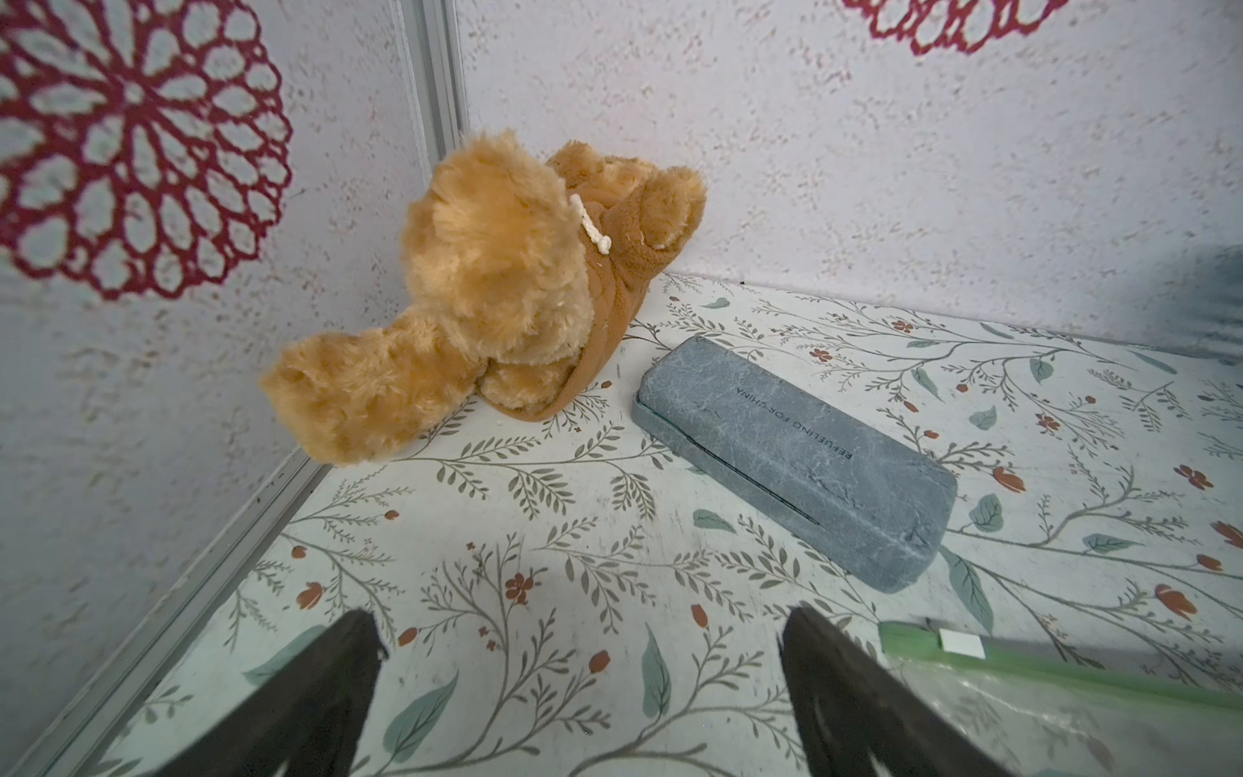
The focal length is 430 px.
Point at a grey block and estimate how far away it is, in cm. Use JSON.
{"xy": [856, 495], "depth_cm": 20.7}
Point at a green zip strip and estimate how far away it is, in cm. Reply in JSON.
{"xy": [913, 643], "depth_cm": 19.0}
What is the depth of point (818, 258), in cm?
41.4
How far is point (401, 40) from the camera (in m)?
0.349
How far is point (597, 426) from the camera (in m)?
0.277
